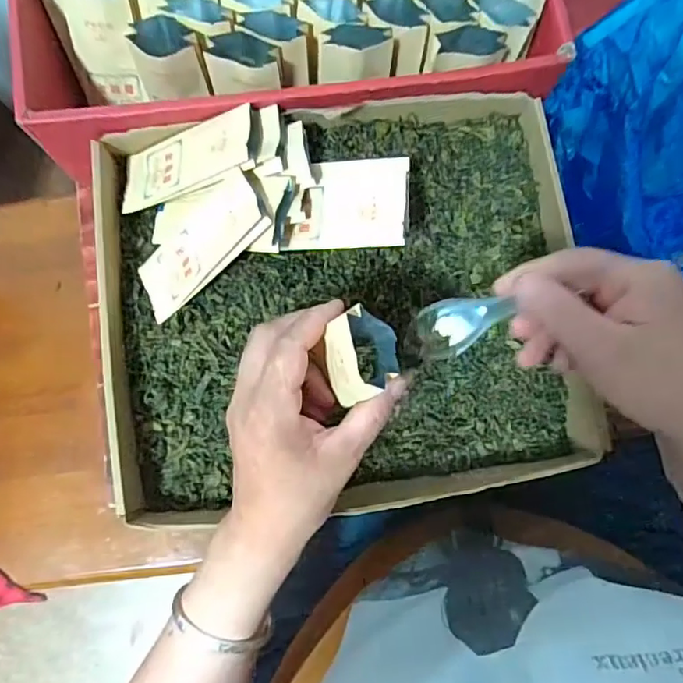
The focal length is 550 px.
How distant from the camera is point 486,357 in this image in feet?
1.377

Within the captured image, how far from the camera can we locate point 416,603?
0.318 metres

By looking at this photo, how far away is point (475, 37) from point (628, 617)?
0.368 metres

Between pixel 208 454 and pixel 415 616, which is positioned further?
pixel 208 454

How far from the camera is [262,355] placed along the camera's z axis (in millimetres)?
312

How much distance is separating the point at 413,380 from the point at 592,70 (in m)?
0.292

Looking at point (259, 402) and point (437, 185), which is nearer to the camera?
point (259, 402)

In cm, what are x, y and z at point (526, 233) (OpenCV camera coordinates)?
(14.0, -8.1, 41.6)

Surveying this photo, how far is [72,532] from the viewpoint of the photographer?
55.4cm

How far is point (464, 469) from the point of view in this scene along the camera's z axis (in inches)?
15.55

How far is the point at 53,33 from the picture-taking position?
428 millimetres

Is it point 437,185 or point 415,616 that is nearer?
point 415,616

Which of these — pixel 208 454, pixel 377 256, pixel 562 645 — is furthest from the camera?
pixel 377 256

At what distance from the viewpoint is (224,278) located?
0.383m

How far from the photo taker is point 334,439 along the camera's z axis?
1.025 feet

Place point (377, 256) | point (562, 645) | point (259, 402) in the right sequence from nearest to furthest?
point (562, 645), point (259, 402), point (377, 256)

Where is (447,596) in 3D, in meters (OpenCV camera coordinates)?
(0.060, 0.144, 0.312)

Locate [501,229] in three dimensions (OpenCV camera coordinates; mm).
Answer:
(121, -85, 417)

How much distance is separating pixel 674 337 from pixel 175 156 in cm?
33.6

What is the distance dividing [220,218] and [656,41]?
0.339 meters

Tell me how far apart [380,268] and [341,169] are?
0.257 feet

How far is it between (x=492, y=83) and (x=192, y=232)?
0.795ft

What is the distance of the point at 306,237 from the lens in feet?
1.235
